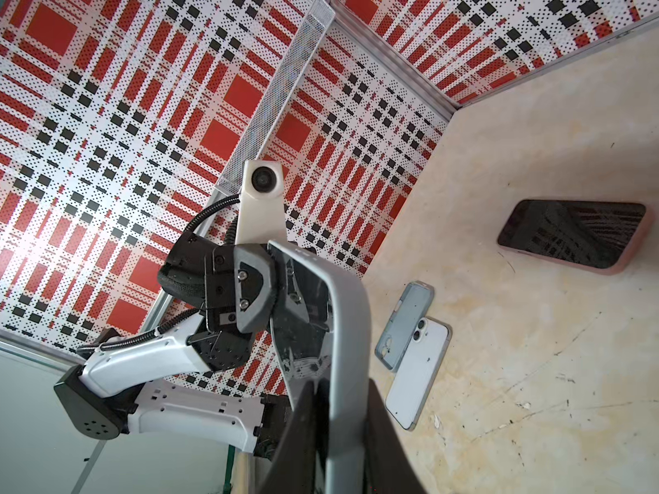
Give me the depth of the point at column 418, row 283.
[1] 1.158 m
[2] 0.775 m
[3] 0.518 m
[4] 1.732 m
3
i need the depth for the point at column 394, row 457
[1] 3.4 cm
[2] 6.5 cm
2
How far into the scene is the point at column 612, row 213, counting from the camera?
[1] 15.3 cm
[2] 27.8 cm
2
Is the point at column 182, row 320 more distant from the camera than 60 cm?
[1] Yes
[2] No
2
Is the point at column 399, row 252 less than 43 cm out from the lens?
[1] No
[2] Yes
1
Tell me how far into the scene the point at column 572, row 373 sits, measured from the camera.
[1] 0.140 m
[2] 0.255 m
2
